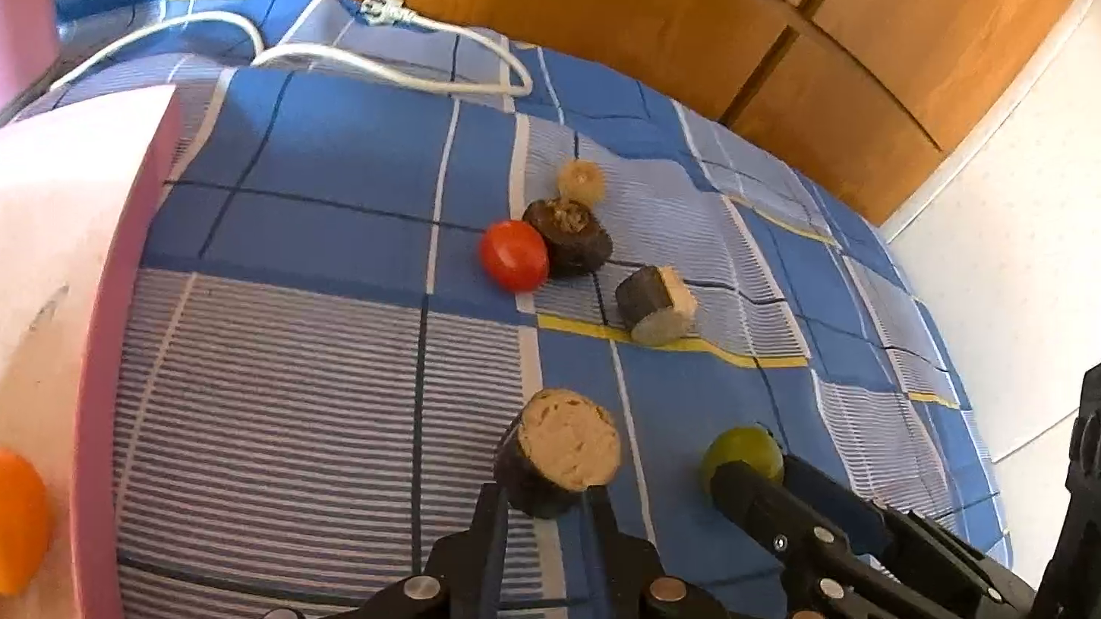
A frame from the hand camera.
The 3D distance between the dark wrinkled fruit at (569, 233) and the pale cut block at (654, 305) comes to 5 centimetres.
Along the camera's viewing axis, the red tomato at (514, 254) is 18 centimetres out.
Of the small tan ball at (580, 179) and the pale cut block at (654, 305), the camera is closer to the pale cut block.
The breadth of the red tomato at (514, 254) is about 3 centimetres.
